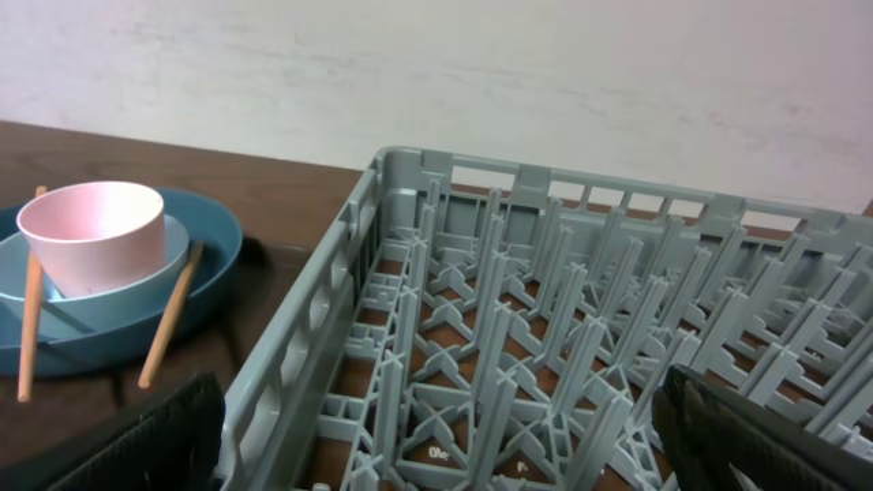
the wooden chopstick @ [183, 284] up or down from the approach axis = Down.
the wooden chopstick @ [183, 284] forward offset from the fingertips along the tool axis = 6.9 inches.
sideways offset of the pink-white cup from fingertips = Left 9.1 inches.
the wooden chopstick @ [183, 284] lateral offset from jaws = Left 6.4 inches.
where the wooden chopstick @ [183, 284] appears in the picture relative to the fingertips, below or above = Above.
